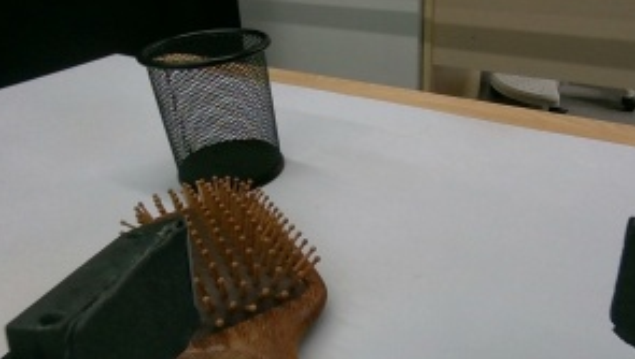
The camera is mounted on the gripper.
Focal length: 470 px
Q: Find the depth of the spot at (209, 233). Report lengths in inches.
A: 9.6 inches
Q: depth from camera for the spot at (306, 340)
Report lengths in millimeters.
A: 224 millimeters
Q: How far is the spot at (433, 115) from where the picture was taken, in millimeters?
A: 445 millimeters
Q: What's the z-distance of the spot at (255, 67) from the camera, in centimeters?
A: 32.7 centimeters
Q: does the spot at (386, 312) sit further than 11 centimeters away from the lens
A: Yes
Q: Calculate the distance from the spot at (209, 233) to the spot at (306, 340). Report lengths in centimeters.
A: 7.3 centimeters
